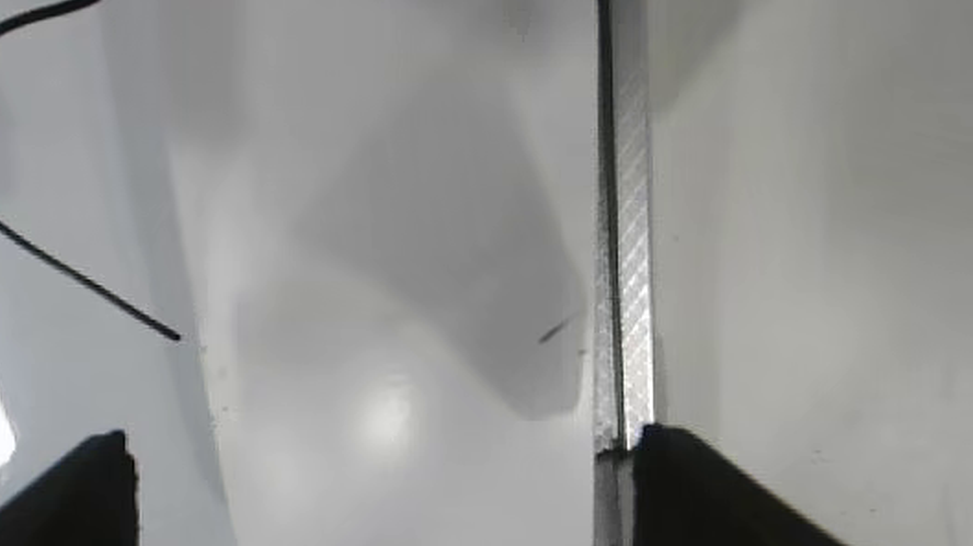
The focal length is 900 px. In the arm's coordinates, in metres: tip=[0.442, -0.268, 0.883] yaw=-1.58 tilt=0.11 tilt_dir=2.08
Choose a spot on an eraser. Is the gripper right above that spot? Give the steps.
Eraser: pixel (385, 260)
Spot straight below the gripper: (389, 405)
Error right in the picture ≈ 0.000 m
Error up in the picture ≈ 0.024 m
Picture right, in the arm's axes = (cos(yaw), sin(yaw)) = (cos(-1.58), sin(-1.58)) = (-0.009, -1.000)
Picture up, in the arm's axes = (-sin(yaw), cos(yaw)) = (1.000, -0.009)
Move = error right · picture right + error up · picture up = 0.000 · (-0.009, -1.000) + 0.024 · (1.000, -0.009) = (0.024, 0.000) m
Goal = tip + move = (0.442, -0.268) + (0.024, 0.000) = (0.466, -0.268) m
Distance to move = √(0.024² + 0.000²) = 0.024 m
Lined up (within 0.02 m)? 0.024 ≥ 0.02, so no
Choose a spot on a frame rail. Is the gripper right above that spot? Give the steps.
Frame rail: pixel (628, 260)
Spot straight below the gripper: (389, 405)
Error right in the picture ≈ 0.041 m
Error up in the picture ≈ 0.011 m
Picture right, in the arm's axes = (cos(yaw), sin(yaw)) = (cos(-1.58), sin(-1.58)) = (-0.009, -1.000)
Picture up, in the arm's axes = (-sin(yaw), cos(yaw)) = (1.000, -0.009)
Move = error right · picture right + error up · picture up = 0.041 · (-0.009, -1.000) + 0.011 · (1.000, -0.009) = (0.011, -0.041) m
Goal = tip + move = (0.442, -0.268) + (0.011, -0.041) = (0.453, -0.309) m
Distance to move = √(0.011² + (-0.041)²) = 0.042 m
Lined up (within 0.02 m)? 0.042 ≥ 0.02, so no
